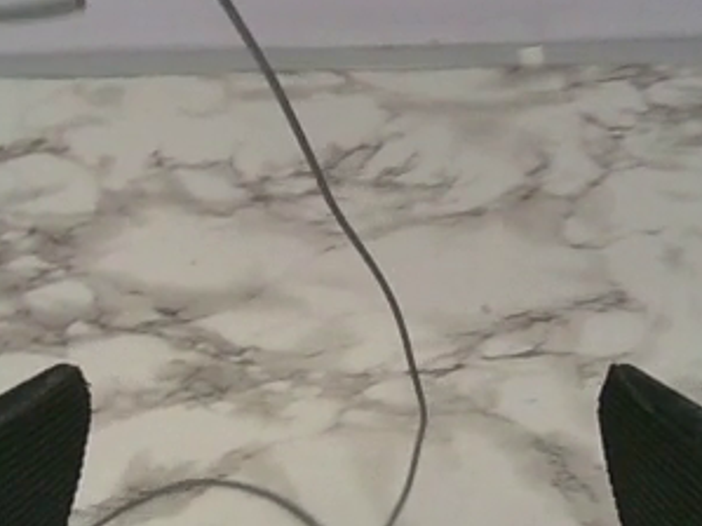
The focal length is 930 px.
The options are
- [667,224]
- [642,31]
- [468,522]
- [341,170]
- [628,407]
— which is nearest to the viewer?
[628,407]

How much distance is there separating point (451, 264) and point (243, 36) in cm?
24.5

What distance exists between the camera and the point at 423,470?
455mm

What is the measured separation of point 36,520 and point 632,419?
0.09 meters

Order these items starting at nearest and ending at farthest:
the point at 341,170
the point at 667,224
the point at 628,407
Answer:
the point at 628,407 < the point at 667,224 < the point at 341,170

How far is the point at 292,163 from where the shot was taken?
0.58m

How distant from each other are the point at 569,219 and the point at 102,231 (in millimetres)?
281

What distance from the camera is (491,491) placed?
1.456 ft

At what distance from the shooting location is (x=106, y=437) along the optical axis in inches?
19.22

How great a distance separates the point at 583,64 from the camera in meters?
0.59

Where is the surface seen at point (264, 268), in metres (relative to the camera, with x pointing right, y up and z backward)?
(-0.050, -0.004, -0.537)

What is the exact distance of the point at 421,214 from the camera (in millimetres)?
544

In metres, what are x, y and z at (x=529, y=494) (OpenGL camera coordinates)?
(0.086, -0.111, -0.440)

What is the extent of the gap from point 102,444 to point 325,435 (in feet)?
0.39

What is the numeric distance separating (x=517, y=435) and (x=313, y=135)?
238 mm

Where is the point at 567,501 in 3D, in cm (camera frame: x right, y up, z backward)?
(10.3, -11.4, -43.6)

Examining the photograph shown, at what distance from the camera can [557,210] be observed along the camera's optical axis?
0.53 meters

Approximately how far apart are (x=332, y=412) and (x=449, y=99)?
0.23 m

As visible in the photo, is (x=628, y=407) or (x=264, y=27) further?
(x=264, y=27)

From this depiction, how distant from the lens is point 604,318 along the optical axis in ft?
1.61

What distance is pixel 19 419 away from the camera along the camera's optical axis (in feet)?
0.39

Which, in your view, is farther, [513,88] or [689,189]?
[513,88]
